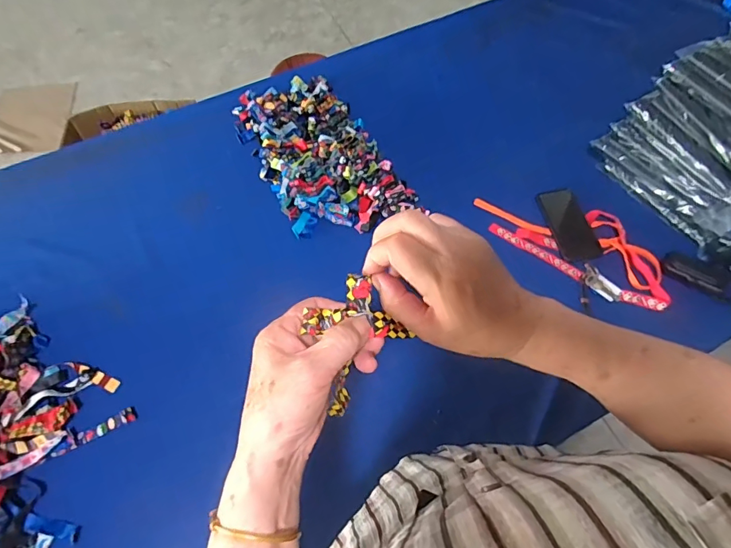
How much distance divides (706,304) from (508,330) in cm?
73.3

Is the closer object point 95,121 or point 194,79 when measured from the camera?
point 95,121

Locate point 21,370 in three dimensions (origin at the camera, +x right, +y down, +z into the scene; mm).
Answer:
(-579, 162, 759)

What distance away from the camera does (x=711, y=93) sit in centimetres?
84.2

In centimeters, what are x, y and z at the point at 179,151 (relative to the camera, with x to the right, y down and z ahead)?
(-41.4, -27.4, 100.6)

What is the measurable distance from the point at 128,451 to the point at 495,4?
4.426 feet

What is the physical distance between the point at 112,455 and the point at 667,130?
1.163 m

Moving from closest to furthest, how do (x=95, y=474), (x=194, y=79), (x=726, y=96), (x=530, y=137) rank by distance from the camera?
(x=95, y=474) < (x=726, y=96) < (x=530, y=137) < (x=194, y=79)

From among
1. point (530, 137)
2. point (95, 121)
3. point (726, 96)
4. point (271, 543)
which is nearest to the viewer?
point (271, 543)

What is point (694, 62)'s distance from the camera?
855 millimetres

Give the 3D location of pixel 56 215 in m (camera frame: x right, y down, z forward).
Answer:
(-0.639, -0.122, 0.933)

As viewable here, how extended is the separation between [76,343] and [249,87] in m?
0.676

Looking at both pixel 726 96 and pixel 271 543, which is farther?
pixel 726 96

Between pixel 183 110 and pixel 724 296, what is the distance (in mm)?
1182

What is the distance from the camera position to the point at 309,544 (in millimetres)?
676

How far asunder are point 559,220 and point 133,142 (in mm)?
950

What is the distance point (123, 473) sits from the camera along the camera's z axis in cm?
71.9

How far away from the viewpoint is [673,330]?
0.837 metres

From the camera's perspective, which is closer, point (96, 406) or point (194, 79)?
point (96, 406)

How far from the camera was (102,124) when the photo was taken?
141.1 cm

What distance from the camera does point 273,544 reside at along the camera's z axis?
0.314 metres

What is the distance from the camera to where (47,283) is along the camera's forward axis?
87.0 centimetres

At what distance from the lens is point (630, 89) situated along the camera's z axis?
3.013 ft
